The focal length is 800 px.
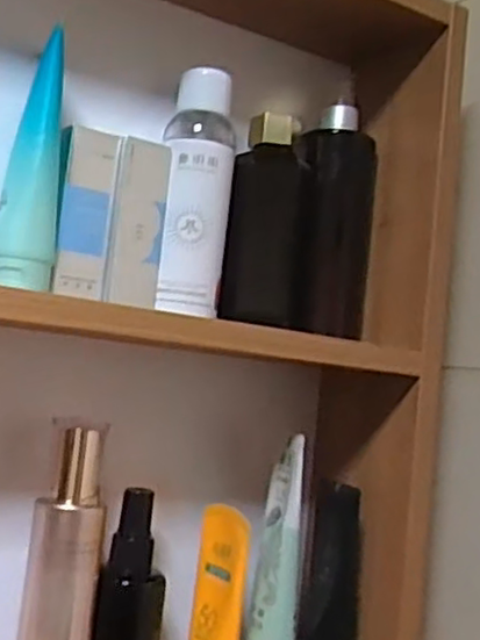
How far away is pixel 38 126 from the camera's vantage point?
1.476 feet

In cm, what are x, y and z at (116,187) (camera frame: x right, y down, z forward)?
(-7.7, -8.3, 49.3)

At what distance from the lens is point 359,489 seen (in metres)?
0.549

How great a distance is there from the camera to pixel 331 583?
1.795ft

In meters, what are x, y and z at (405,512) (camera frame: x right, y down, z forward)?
(0.105, 0.123, 0.527)

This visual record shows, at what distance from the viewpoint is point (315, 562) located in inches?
21.82

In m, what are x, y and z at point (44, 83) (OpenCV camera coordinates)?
(-0.113, -0.138, 0.452)

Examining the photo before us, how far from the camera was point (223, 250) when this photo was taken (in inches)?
20.73

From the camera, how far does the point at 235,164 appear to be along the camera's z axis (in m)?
0.536

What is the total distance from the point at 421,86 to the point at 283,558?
33.6 centimetres

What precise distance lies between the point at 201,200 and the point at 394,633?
30.3cm

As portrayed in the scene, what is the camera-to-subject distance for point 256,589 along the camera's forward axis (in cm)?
53.4

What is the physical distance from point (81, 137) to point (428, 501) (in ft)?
1.051

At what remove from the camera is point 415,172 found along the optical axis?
56.1 centimetres

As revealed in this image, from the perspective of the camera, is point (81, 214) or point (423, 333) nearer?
point (81, 214)

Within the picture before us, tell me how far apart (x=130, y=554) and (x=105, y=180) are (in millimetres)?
230

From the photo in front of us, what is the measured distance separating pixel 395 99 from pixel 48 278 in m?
0.293

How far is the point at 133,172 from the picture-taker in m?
0.497

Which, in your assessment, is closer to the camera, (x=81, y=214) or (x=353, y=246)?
(x=81, y=214)

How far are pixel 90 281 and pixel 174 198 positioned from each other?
0.079 m
